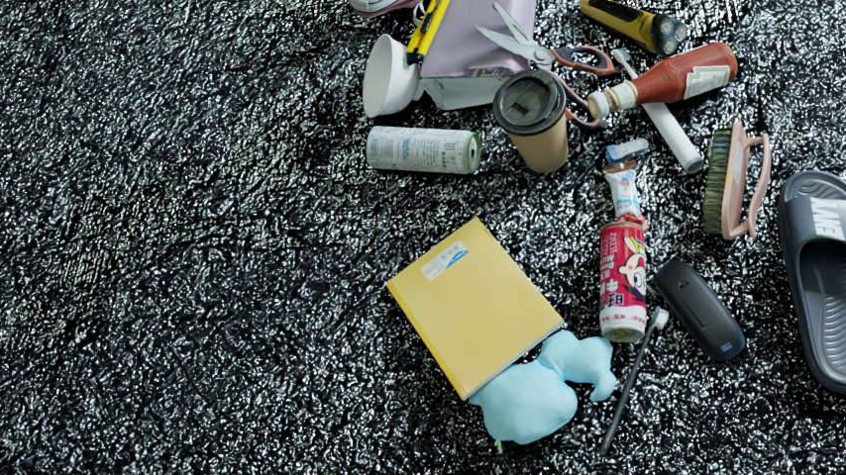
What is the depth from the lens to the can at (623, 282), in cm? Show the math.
Edges: (623, 220), (623, 342)
Real size across the view ~ 14.4 cm
Size in the image = 342 - 220 = 122 px
Focal length ~ 910 px
Depth = focal length * real size / size in the image = 910 * 14.4 / 122 = 107.4 cm
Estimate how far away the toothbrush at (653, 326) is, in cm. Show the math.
Edges: (667, 310), (601, 455)
Real size across the view ~ 18.0 cm
Size in the image = sqrt((667 - 601)**2 + (455 - 310)**2) = 159 px
Depth = focal length * real size / size in the image = 910 * 18.0 / 159 = 103.0 cm
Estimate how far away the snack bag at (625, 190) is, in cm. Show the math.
Edges: (630, 160), (643, 229)
Real size across the view ~ 8.9 cm
Size in the image = sqrt((643 - 630)**2 + (229 - 160)**2) = 70 px
Depth = focal length * real size / size in the image = 910 * 8.9 / 70 = 115.7 cm
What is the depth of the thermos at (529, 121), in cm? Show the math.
Edges: (538, 69), (538, 173)
Real size across the view ~ 13.3 cm
Size in the image = 173 - 69 = 104 px
Depth = focal length * real size / size in the image = 910 * 13.3 / 104 = 116.4 cm
